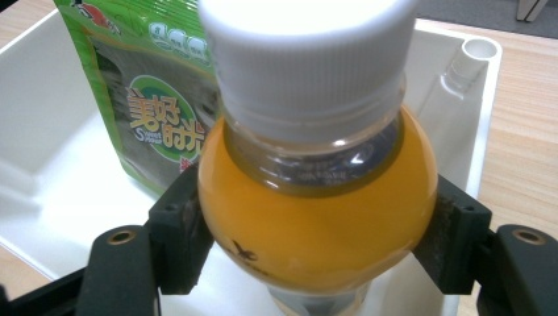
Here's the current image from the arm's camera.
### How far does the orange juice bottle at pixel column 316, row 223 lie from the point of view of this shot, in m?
The camera is 0.060 m from the orange juice bottle at pixel column 316, row 223.

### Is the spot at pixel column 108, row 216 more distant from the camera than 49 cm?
Nope

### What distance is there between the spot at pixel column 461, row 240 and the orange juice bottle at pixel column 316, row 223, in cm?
Around 3.8 cm.

